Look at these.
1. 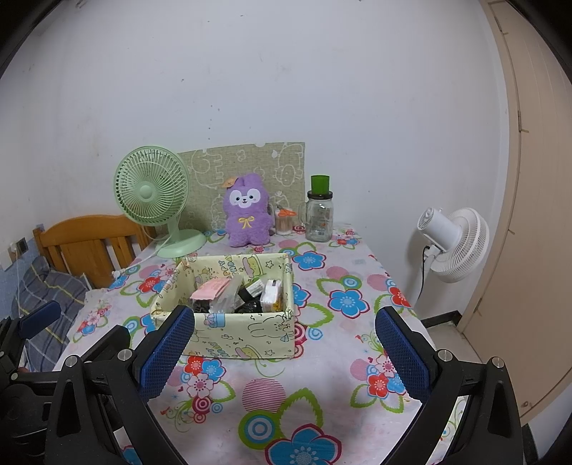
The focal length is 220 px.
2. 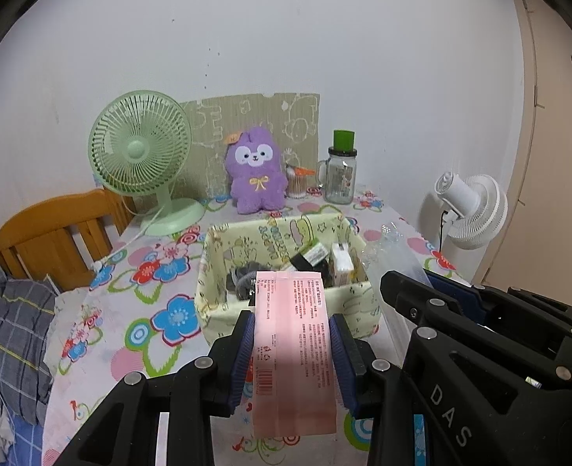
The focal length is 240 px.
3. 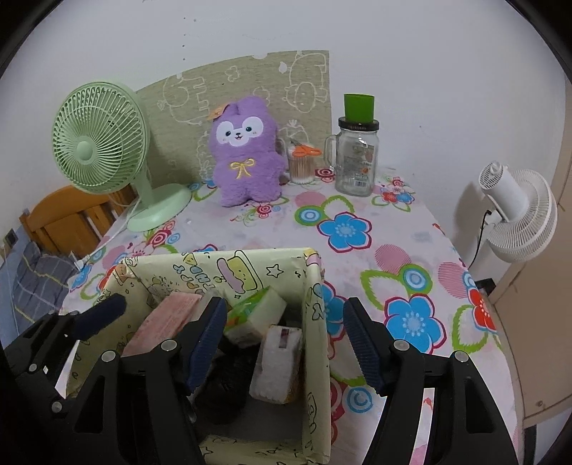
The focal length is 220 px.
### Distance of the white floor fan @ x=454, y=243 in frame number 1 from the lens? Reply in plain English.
59.4cm.

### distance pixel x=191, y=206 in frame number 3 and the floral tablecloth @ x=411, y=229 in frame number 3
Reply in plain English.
About 42.4cm, straight-line.

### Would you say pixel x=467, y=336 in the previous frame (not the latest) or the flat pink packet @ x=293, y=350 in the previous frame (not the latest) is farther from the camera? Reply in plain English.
The farther one is the flat pink packet @ x=293, y=350 in the previous frame (not the latest).

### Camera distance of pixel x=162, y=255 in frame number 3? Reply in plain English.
17.9cm, roughly.

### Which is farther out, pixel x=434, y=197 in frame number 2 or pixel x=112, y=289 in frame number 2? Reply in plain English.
Pixel x=434, y=197 in frame number 2 is more distant.

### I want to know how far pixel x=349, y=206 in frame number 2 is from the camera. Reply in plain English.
Its depth is about 60.6cm.

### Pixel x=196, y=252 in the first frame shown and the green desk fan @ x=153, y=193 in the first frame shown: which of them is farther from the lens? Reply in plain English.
Pixel x=196, y=252 in the first frame shown is deeper.

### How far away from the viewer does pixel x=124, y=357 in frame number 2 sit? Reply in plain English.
About 23.9cm.

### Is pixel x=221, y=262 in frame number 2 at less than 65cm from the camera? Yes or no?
yes

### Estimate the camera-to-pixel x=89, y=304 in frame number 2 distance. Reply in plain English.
31.4cm, roughly.

